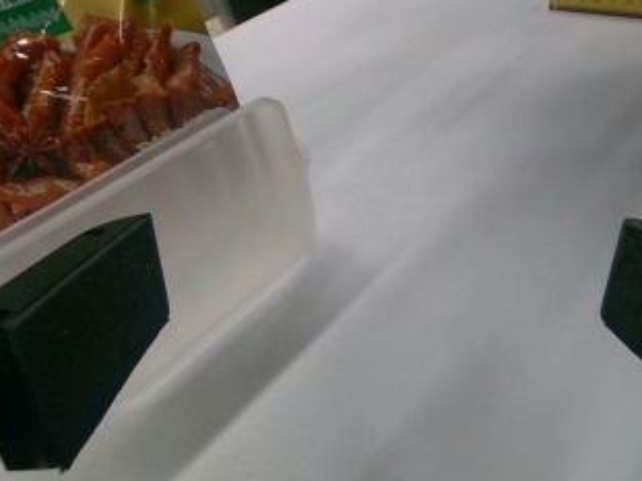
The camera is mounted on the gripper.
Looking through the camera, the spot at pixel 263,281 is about 21cm away.
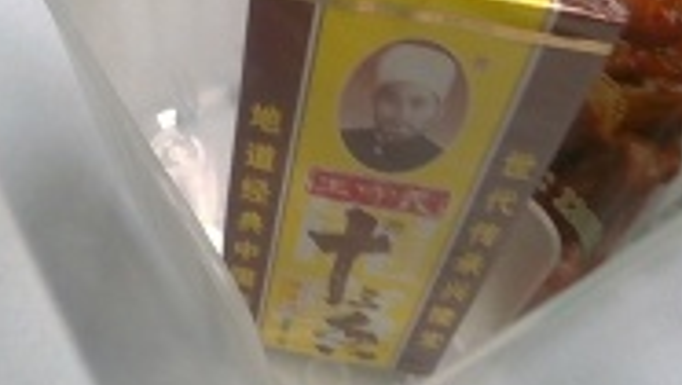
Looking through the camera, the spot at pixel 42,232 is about 24cm away.
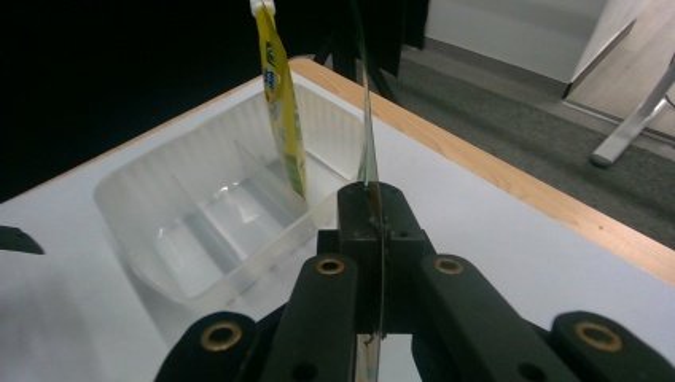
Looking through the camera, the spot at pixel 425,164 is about 42cm away.
